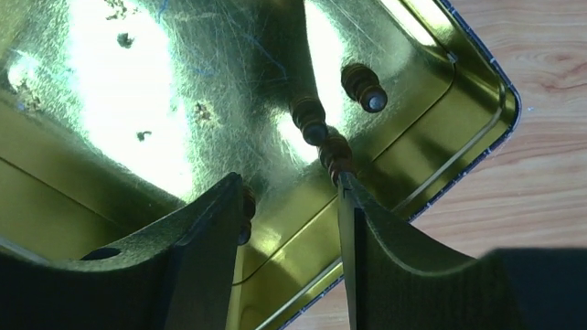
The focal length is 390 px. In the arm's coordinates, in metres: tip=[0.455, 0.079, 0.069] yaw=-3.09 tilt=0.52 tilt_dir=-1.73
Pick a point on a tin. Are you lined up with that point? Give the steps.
Tin: pixel (32, 78)
Going straight down, the gripper lands at: (283, 142)
Offset right in the image ≈ -0.103 m
Offset up in the image ≈ 0.035 m
Image right, in the arm's axes = (cos(yaw), sin(yaw)) = (cos(-3.09), sin(-3.09)) = (-0.999, -0.052)
Image up, in the arm's axes = (-sin(yaw), cos(yaw)) = (0.052, -0.999)
Move = offset right * image right + offset up * image up = -0.103 * (-0.999, -0.052) + 0.035 * (0.052, -0.999) = (0.105, -0.030) m
Goal = tip + move = (0.455, 0.079) + (0.105, -0.030) = (0.560, 0.049) m
Length of the move = sqrt(0.105^2 + (-0.030)^2) = 0.109 m
Lined up (within 0.02 m)? 0.109 >= 0.02, so no
